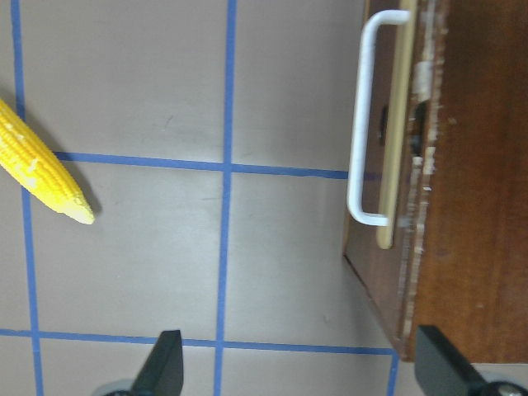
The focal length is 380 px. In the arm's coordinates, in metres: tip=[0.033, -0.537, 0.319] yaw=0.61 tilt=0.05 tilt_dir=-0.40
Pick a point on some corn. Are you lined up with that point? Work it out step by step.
Corn: pixel (26, 158)
Where the gripper would land: (270, 205)
Offset right in the picture ≈ -0.265 m
Offset up in the picture ≈ 0.067 m
Picture right, in the arm's axes = (cos(yaw), sin(yaw)) = (cos(0.61), sin(0.61)) = (0.820, 0.573)
Picture up, in the arm's axes = (-sin(yaw), cos(yaw)) = (-0.573, 0.820)
Move = offset right · picture right + offset up · picture up = -0.265 · (0.820, 0.573) + 0.067 · (-0.573, 0.820) = (-0.256, -0.097) m
Goal = tip + move = (0.033, -0.537) + (-0.256, -0.097) = (-0.223, -0.634) m
Distance to move = √((-0.256)² + (-0.097)²) = 0.274 m
Lined up (within 0.02 m)? 0.274 ≥ 0.02, so no
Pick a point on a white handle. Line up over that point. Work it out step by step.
White handle: pixel (389, 16)
Where the gripper would land: (270, 205)
Offset right in the picture ≈ 0.086 m
Offset up in the picture ≈ 0.169 m
Picture right, in the arm's axes = (cos(yaw), sin(yaw)) = (cos(0.61), sin(0.61)) = (0.820, 0.573)
Picture up, in the arm's axes = (-sin(yaw), cos(yaw)) = (-0.573, 0.820)
Move = offset right · picture right + offset up · picture up = 0.086 · (0.820, 0.573) + 0.169 · (-0.573, 0.820) = (-0.026, 0.188) m
Goal = tip + move = (0.033, -0.537) + (-0.026, 0.188) = (0.007, -0.349) m
Distance to move = √((-0.026)² + 0.188²) = 0.190 m
Lined up to begin with (within 0.02 m)? 0.190 ≥ 0.02, so no
